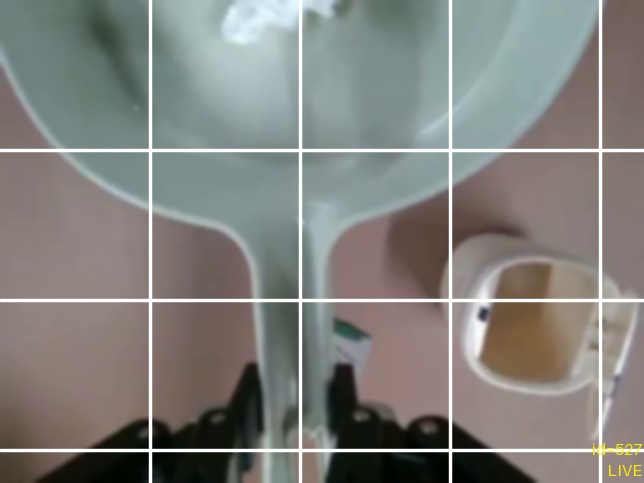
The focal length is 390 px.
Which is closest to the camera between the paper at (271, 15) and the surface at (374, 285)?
paper at (271, 15)

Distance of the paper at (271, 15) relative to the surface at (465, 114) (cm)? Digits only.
10.1

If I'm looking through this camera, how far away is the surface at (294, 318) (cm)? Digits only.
14.8

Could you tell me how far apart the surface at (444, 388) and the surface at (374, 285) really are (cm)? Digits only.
16.5

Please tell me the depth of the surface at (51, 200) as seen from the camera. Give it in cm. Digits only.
50.2

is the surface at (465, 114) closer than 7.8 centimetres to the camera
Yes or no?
no

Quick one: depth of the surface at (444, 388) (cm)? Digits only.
50.2

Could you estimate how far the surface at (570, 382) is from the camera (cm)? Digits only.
34.6

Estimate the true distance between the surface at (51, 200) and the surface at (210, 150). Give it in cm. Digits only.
42.7

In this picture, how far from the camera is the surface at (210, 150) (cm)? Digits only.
19.5

